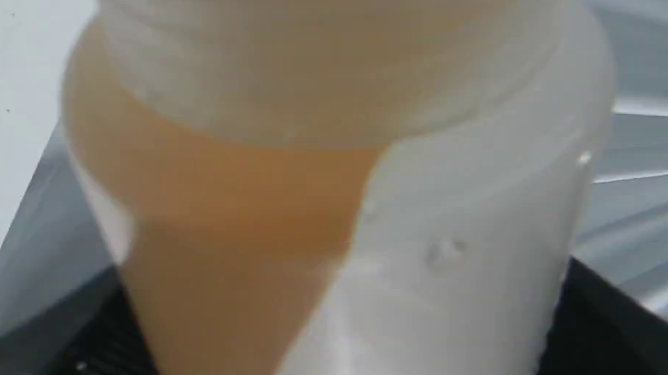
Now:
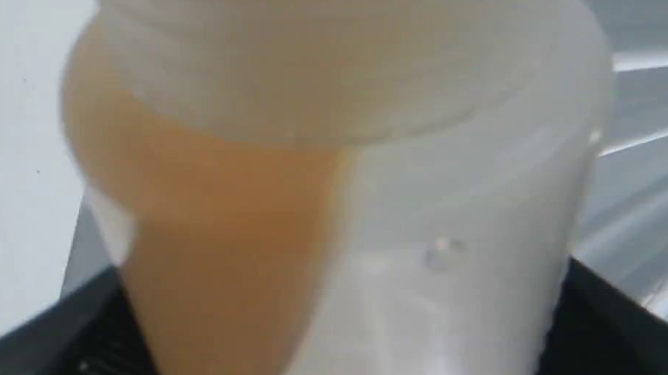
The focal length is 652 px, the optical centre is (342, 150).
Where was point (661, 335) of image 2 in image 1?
on the gripper
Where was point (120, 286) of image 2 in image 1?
on the gripper
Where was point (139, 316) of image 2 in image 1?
on the gripper
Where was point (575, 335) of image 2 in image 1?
on the gripper
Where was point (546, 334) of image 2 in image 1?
on the gripper
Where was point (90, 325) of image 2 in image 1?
on the gripper
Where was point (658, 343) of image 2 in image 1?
on the gripper
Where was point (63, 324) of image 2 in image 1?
on the gripper
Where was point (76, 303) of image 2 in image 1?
on the gripper
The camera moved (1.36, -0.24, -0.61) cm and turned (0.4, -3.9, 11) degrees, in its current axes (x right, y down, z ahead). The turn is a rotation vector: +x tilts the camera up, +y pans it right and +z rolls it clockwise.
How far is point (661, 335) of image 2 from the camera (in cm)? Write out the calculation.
In image 1: it moves with the camera, so can't triangulate
Depth: about 8.4 cm
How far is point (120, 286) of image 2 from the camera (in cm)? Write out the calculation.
In image 1: it moves with the camera, so can't triangulate
Depth: about 9.7 cm
